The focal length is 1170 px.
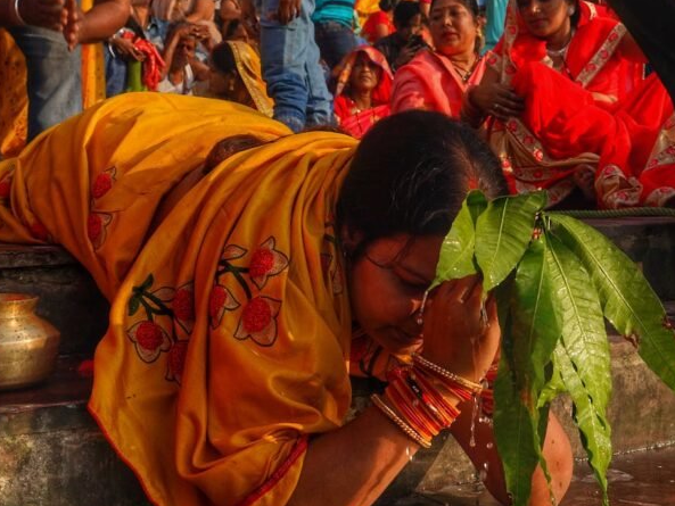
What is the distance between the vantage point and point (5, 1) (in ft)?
14.0

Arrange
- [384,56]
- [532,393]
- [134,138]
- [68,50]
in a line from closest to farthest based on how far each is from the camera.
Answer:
1. [532,393]
2. [134,138]
3. [68,50]
4. [384,56]

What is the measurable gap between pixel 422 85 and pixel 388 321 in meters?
4.01

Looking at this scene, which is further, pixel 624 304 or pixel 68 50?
pixel 68 50

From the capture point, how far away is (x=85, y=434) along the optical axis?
2.61 m

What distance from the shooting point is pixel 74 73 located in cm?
481

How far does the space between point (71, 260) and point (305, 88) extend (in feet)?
9.91

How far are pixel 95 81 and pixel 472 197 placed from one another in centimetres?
380

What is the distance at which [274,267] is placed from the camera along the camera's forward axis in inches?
95.6

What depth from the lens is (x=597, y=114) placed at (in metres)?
5.06

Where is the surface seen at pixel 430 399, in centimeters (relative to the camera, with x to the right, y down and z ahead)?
(19, 30, 236)

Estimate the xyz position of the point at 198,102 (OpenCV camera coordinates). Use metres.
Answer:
(-0.41, -0.44, 3.45)

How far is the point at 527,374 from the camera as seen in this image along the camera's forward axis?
207cm

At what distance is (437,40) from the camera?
644 centimetres

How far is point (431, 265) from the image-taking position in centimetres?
228

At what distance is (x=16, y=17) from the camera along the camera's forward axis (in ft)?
14.1

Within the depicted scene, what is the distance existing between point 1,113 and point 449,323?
337cm

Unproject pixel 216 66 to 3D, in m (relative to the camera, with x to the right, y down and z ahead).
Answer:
(-0.77, -1.20, 7.55)

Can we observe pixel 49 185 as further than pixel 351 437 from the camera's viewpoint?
Yes

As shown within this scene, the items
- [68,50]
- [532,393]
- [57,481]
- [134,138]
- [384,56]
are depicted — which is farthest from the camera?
[384,56]

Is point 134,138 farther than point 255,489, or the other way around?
point 134,138

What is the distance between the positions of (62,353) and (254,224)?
0.99 meters

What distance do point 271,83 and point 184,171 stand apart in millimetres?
3138
